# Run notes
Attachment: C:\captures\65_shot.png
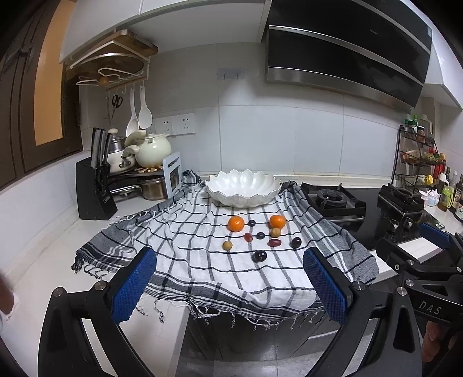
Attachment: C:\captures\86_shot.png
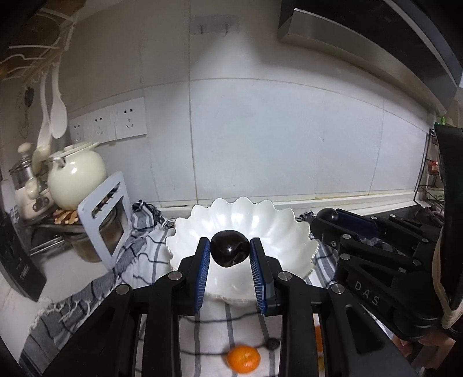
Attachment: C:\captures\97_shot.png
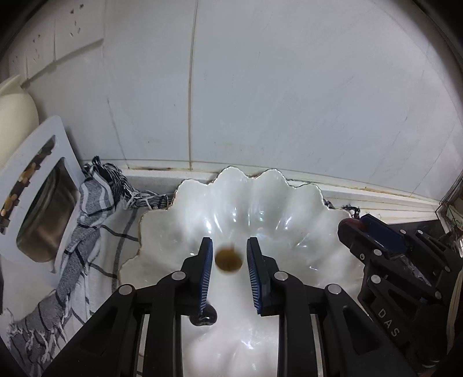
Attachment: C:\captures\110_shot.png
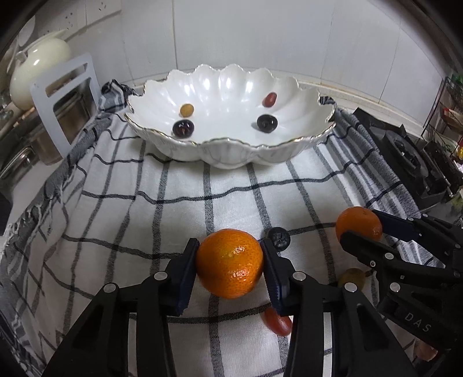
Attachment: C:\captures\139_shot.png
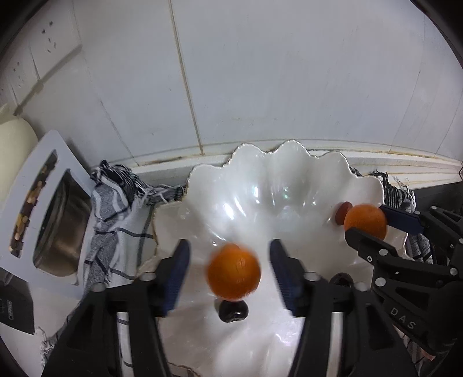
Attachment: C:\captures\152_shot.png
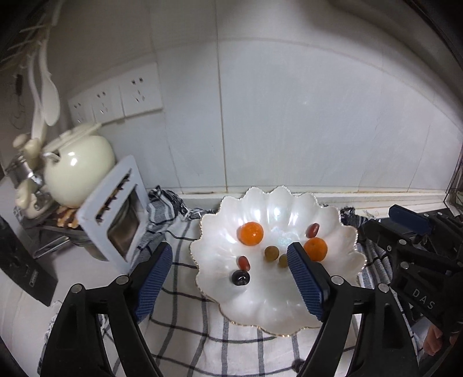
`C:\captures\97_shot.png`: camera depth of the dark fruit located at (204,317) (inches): 6
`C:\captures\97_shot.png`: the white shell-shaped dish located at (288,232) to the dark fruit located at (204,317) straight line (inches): 6
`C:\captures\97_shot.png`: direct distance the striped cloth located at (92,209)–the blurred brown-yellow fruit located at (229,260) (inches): 8
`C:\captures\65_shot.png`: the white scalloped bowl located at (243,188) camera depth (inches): 30
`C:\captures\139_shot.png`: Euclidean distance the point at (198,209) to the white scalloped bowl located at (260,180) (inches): 3
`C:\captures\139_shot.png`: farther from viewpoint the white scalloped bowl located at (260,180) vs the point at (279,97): white scalloped bowl located at (260,180)
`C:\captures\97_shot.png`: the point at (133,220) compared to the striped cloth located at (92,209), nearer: striped cloth located at (92,209)
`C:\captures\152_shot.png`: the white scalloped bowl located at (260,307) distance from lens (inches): 9
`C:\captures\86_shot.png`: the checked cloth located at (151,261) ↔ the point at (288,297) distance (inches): 14
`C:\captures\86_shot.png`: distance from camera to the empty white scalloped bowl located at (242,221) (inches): 17
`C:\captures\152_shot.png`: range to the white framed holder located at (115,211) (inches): 10
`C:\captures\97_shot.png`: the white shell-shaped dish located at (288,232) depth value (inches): 10
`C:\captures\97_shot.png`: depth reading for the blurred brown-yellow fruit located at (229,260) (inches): 8
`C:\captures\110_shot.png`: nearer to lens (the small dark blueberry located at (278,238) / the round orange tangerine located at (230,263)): round orange tangerine
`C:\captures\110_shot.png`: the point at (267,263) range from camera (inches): 4
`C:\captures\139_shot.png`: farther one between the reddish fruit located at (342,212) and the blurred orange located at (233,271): reddish fruit
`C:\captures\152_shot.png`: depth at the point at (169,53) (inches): 9
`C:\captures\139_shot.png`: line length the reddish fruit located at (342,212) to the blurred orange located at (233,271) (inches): 7
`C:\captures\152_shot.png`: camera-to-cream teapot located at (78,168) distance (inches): 8
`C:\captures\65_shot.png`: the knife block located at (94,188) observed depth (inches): 19
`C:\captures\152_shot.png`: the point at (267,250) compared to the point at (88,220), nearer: point at (88,220)
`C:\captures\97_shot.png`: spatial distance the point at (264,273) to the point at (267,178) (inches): 7
